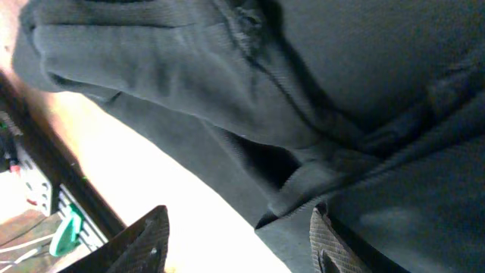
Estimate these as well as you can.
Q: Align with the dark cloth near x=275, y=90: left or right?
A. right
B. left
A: A. right
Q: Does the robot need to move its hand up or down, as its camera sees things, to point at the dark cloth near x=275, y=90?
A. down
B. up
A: B. up
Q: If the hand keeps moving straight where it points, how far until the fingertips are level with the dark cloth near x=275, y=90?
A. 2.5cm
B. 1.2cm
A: B. 1.2cm
